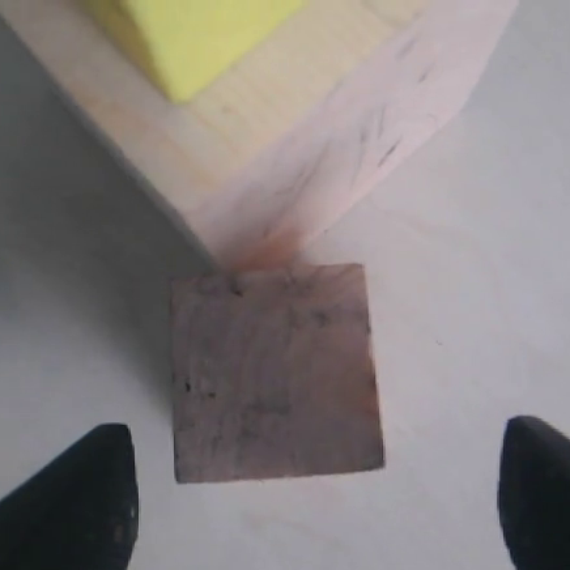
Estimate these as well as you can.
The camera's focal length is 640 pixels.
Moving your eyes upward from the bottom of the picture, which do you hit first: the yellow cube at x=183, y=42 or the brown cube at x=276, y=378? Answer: the brown cube
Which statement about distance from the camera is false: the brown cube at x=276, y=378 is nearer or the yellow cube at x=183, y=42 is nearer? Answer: the brown cube is nearer
